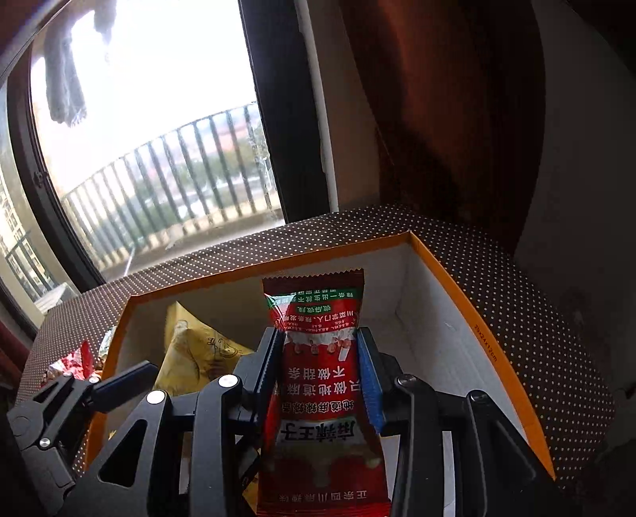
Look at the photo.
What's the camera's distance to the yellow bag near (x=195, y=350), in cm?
14 cm

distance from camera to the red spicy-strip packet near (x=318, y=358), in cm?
10 cm

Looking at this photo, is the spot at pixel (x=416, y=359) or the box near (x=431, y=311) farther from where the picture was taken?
The spot at pixel (x=416, y=359)

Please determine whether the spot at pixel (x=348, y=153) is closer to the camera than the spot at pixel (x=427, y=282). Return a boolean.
False

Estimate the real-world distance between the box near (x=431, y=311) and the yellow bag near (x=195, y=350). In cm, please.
18 cm

